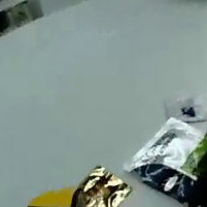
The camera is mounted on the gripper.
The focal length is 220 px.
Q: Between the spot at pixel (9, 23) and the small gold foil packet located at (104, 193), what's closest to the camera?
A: the small gold foil packet located at (104, 193)
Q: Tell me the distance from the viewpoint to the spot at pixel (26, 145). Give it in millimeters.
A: 364 millimeters
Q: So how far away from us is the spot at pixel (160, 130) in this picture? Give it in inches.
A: 12.7 inches
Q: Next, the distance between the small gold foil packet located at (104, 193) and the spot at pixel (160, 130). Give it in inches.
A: 5.1 inches
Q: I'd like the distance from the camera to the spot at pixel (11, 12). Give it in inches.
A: 95.8 inches
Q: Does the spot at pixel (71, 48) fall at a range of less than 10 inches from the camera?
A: no
